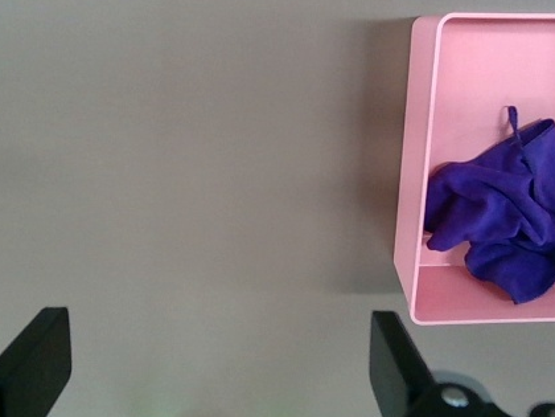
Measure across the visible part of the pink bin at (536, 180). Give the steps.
True size ≈ 32.9 cm
Endpoints: (536, 15), (536, 321)
Apparent size = 321 − 15 = 306 px
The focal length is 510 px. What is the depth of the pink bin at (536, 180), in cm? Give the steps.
Distance from the camera = focal length × true size ÷ apparent size = 510 × 32.9 ÷ 306 = 54.8 cm
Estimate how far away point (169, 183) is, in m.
0.59
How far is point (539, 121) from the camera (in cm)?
58.0
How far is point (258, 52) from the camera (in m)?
0.55
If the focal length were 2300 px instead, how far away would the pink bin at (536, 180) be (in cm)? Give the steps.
Distance from the camera = focal length × true size ÷ apparent size = 2300 × 32.9 ÷ 306 = 247.3 cm
